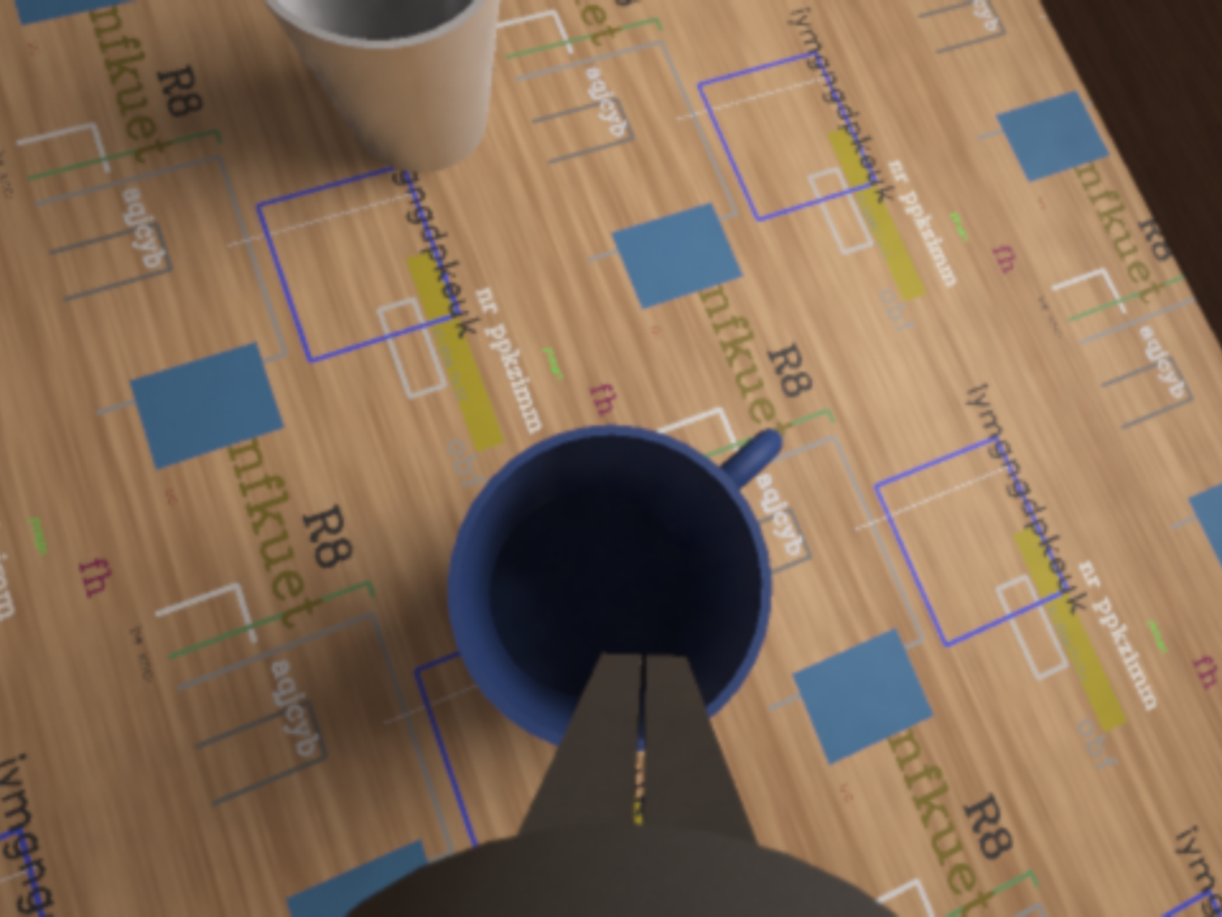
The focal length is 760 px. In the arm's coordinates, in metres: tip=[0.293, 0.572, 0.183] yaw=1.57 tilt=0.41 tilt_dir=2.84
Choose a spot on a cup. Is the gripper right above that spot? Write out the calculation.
Cup: at (400, 82)
Spot straight below the gripper: (588, 640)
Gap right in the image ≈ -0.080 m
Gap up in the image ≈ 0.195 m
Image right, in the arm's axes = (cos(yaw), sin(yaw)) = (cos(1.57), sin(1.57)) = (0.001, 1.000)
Image up, in the arm's axes = (-sin(yaw), cos(yaw)) = (-1.000, 0.001)
Move = gap right · image right + gap up · image up = -0.080 · (0.001, 1.000) + 0.195 · (-1.000, 0.001) = (-0.195, -0.080) m
Goal = tip + move = (0.293, 0.572) + (-0.195, -0.080) = (0.098, 0.492) m
Distance to move = √((-0.195)² + (-0.080)²) = 0.211 m
Lined up (within 0.02 m)? 0.211 ≥ 0.02, so no
